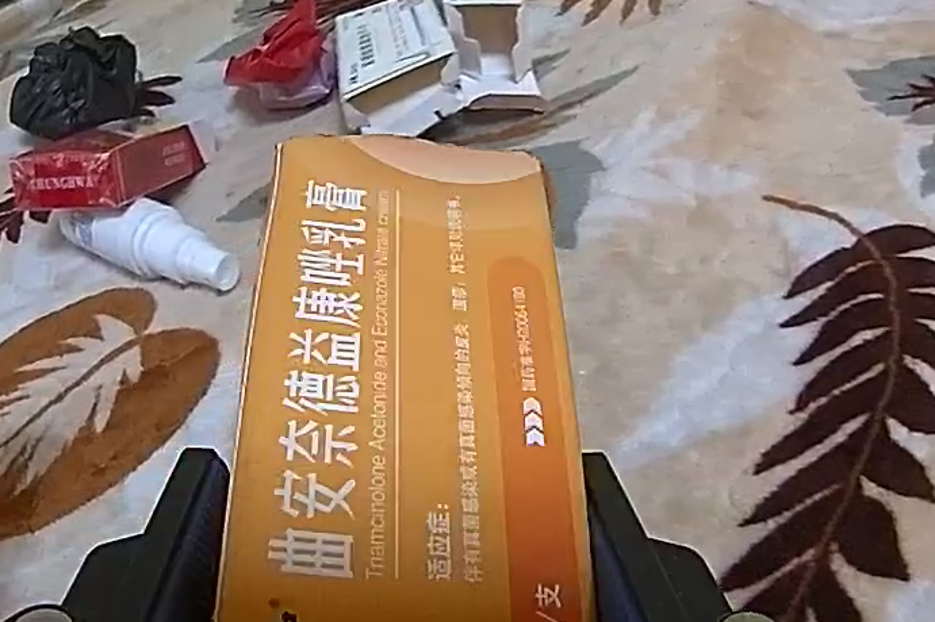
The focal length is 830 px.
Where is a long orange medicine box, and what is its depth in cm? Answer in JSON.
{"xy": [406, 557], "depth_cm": 9.3}
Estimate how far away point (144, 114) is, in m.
0.432
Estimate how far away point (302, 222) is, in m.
0.125
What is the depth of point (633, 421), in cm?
21.4
